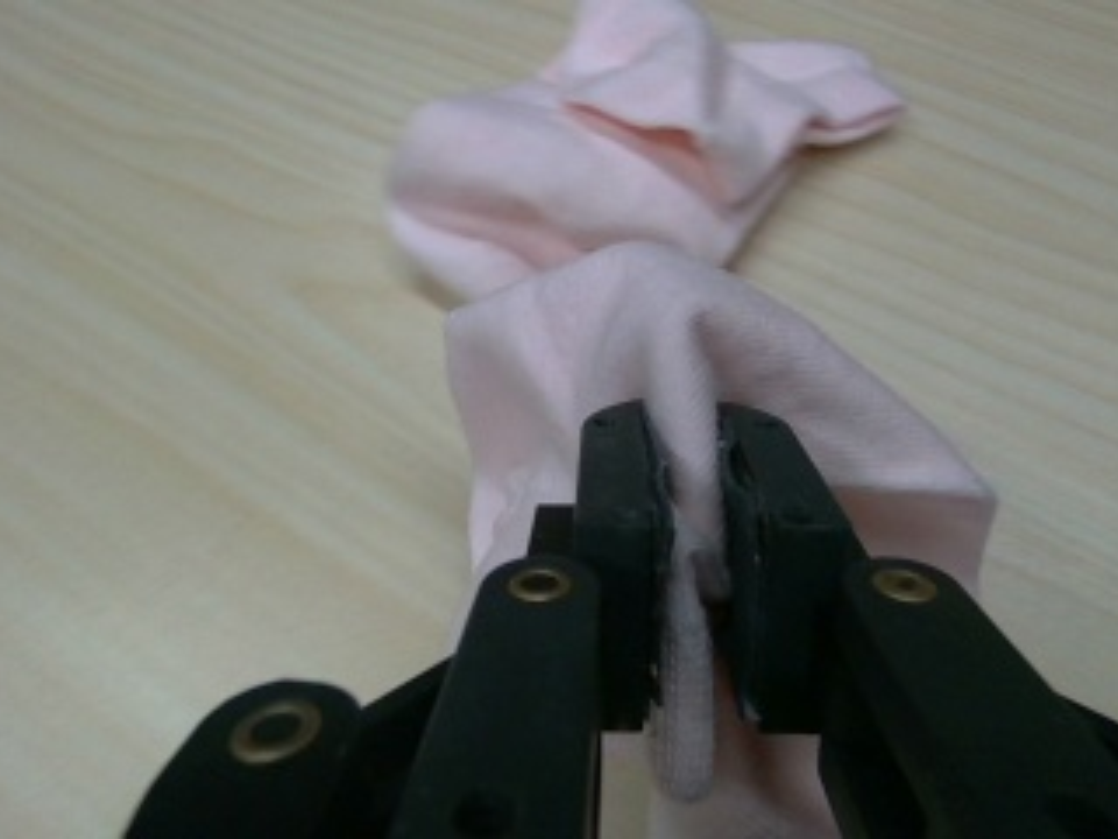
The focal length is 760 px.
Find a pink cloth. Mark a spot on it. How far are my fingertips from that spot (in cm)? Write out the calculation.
Where the fingertips would meet: at (673, 463), depth ≈ 11.2 cm
Pink cloth: at (627, 148), depth ≈ 18.4 cm
Ahead = object depth - fingertip depth = 18.4 - 11.2 = 7.2 cm
Right of the fingertips ≈ -0.6 cm
Down from the fingertips ≈ -7.2 cm
Total distance = √(ahead² + right² + down²) = √(7.2² + (-0.6)² + (-7.2)²) = 10.2 cm
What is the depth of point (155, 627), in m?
0.179
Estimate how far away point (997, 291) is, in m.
0.187
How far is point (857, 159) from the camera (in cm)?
20.4
